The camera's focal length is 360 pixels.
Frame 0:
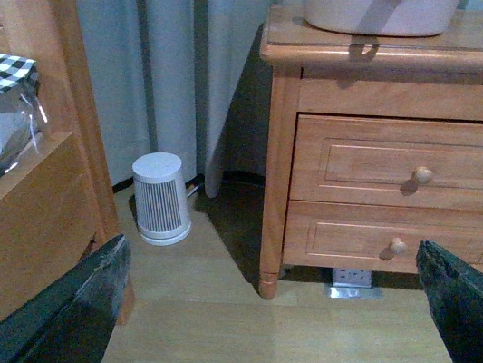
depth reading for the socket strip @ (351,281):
29.1 inches
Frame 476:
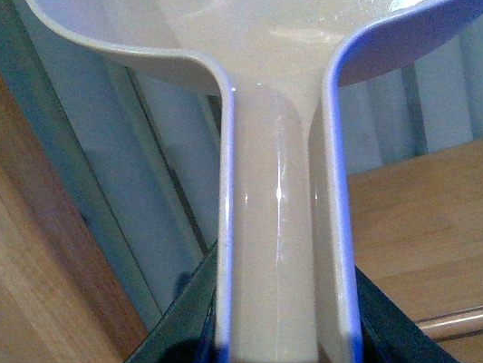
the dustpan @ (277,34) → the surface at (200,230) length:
26.8 inches
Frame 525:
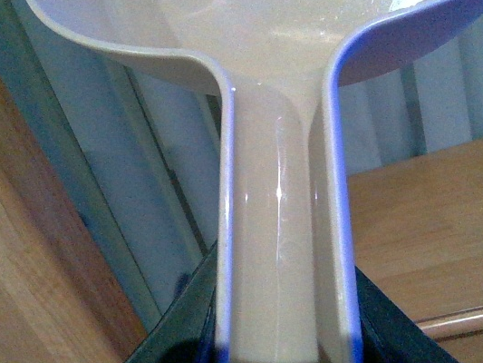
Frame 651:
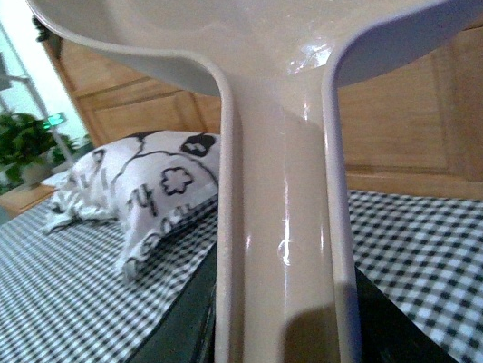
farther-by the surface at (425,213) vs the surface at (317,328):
19.8 inches
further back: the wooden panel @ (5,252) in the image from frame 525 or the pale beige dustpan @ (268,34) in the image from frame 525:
the wooden panel
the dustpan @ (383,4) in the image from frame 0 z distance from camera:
17.3 inches
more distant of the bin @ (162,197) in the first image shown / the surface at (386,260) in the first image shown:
the bin @ (162,197) in the first image shown
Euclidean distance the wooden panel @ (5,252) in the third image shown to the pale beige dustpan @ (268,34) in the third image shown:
10.8 inches
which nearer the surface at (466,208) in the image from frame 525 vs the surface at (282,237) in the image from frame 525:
the surface at (282,237) in the image from frame 525
